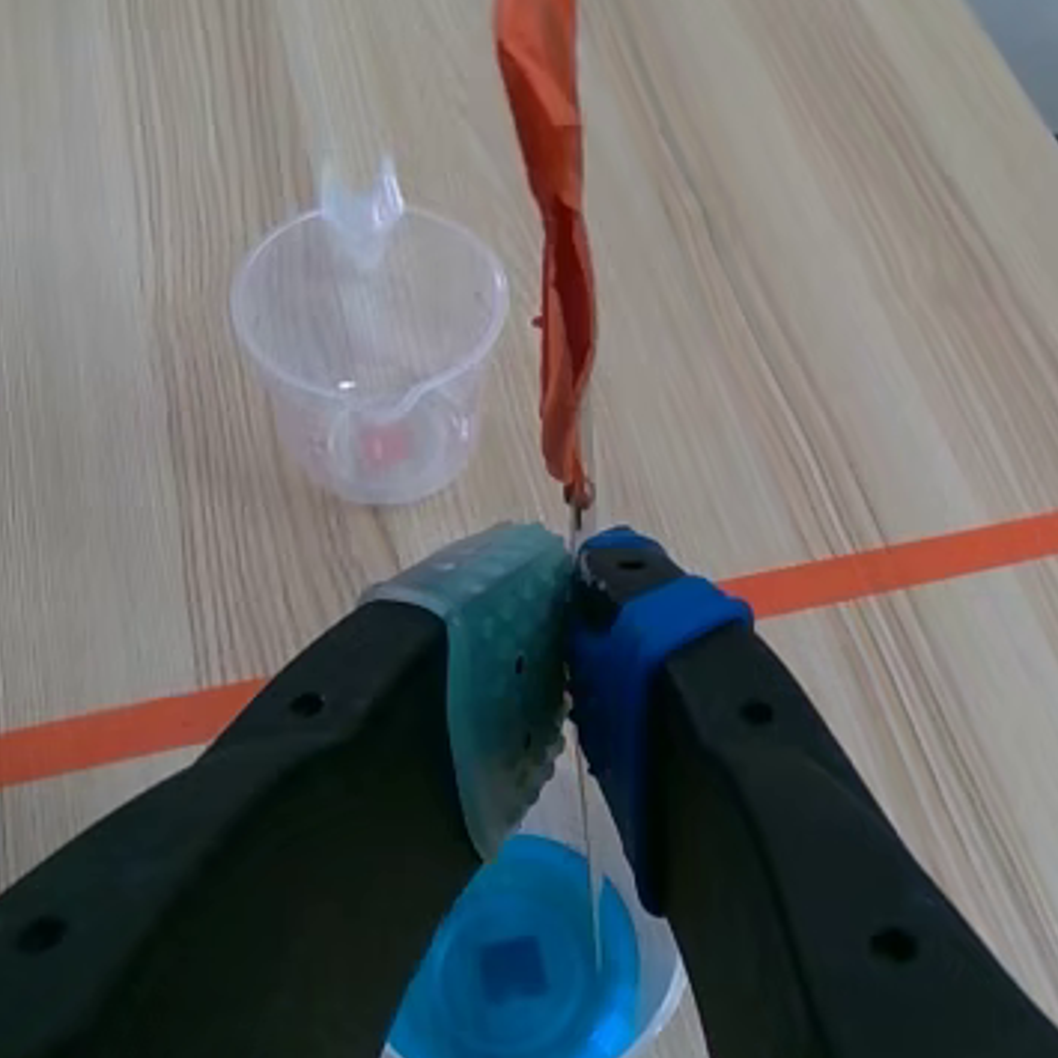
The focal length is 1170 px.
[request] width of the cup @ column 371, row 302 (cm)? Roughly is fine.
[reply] 10
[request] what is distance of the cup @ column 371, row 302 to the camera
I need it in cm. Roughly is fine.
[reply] 47
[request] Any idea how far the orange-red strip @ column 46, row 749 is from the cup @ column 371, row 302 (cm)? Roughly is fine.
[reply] 21
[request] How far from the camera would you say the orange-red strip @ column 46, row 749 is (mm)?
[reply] 406
